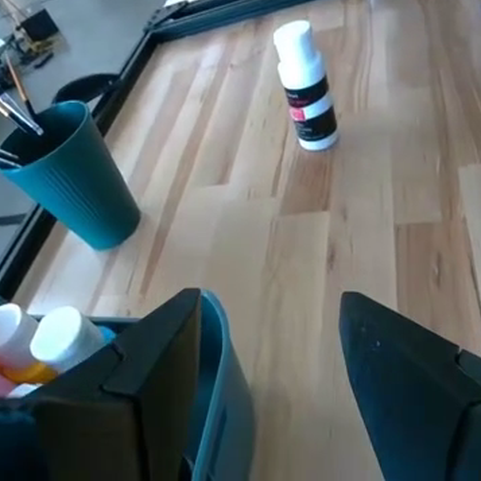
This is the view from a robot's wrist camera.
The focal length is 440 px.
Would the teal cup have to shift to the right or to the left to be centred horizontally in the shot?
right
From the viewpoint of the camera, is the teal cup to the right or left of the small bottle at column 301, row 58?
left
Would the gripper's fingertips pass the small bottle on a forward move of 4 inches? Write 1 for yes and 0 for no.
0
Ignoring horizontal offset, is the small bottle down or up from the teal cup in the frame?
up
